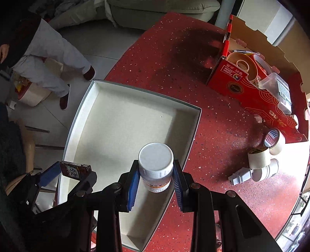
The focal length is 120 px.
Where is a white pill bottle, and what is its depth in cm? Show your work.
Position in the image: (156, 166)
Edge pixels: (138, 167), (173, 167)
Size in pixels = 173 - 138 = 35 px
Physical size ≈ 2.9 cm
Distance = focal length × physical size / size in pixels = 120 × 2.9 / 35 = 9.9 cm
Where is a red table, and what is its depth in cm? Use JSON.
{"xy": [213, 155], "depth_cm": 19.5}
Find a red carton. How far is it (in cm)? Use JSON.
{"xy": [252, 96], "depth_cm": 15.4}
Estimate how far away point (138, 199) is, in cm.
18.9
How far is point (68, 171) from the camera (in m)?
0.133
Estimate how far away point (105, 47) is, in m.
0.916
